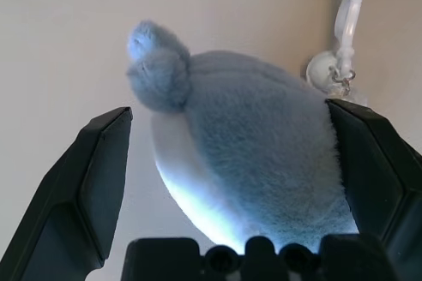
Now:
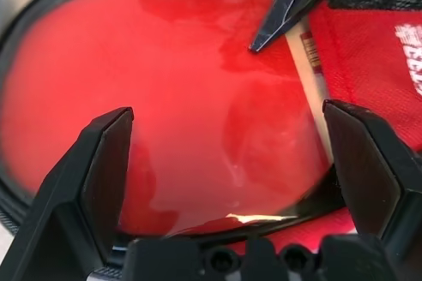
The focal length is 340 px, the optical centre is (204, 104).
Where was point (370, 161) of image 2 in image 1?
on the gripper
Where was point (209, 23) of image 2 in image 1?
out of view
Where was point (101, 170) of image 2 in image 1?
on the gripper
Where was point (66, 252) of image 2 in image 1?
on the gripper
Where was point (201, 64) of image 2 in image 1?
out of view
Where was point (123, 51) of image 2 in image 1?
out of view
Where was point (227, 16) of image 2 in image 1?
out of view
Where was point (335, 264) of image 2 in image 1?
on the gripper
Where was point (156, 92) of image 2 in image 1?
out of view
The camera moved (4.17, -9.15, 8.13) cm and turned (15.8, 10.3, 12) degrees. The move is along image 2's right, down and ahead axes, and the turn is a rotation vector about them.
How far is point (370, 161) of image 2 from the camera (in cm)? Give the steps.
Same point in image 1: it moves with the camera, so can't triangulate
Estimated depth ≈ 8.3 cm
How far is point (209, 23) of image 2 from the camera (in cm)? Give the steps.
Same point in image 1: out of view, so can't triangulate
Estimated depth ≈ 15.8 cm
